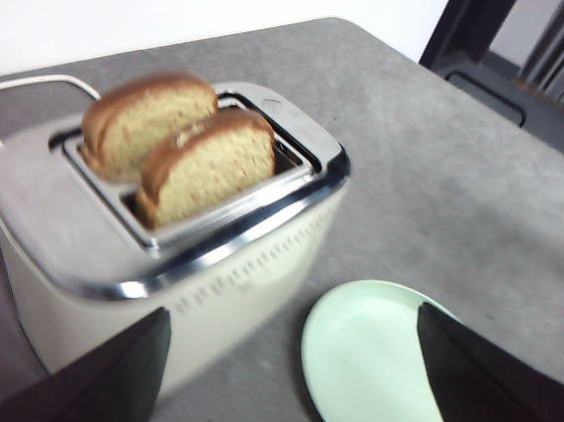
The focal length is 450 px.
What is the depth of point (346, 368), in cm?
45.2
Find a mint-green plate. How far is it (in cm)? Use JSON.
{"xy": [362, 362], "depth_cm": 46.2}
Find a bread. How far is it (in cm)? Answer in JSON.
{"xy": [153, 106], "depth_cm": 31.0}
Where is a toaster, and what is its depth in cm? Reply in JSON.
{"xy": [88, 272], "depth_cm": 24.9}
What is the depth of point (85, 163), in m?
0.302
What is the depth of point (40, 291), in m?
0.262
